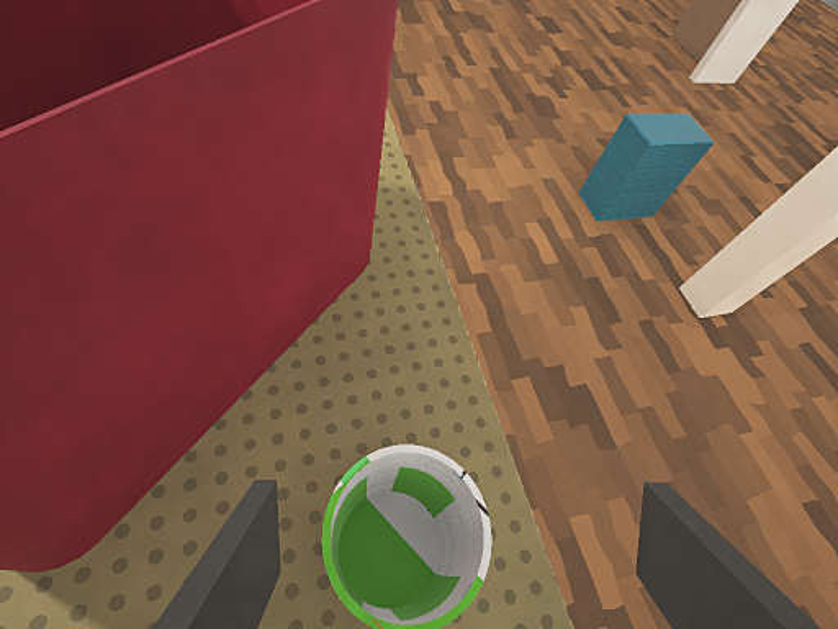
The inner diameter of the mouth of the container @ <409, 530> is 6.0 centimeters.
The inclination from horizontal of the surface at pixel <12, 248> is 90 degrees.
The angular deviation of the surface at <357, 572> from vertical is 90 degrees.
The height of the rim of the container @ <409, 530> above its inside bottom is 6.6 centimeters.
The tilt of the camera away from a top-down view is 34 degrees.
